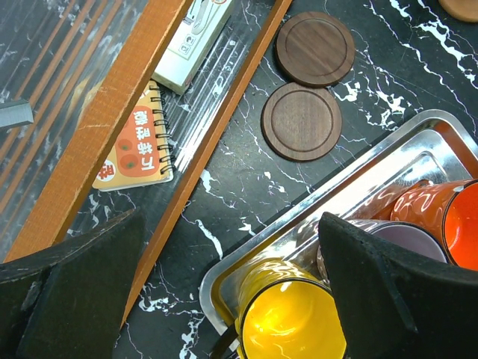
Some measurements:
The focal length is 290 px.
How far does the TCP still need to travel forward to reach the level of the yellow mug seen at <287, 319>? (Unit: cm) 0.5
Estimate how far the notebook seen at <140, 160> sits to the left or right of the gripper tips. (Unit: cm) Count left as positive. +9.6
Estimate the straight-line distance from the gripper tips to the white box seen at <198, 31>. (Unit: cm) 21.6
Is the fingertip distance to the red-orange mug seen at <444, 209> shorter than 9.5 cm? No
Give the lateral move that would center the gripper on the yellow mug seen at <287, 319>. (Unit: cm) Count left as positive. -5.9
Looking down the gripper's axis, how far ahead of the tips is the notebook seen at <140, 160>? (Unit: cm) 12.8
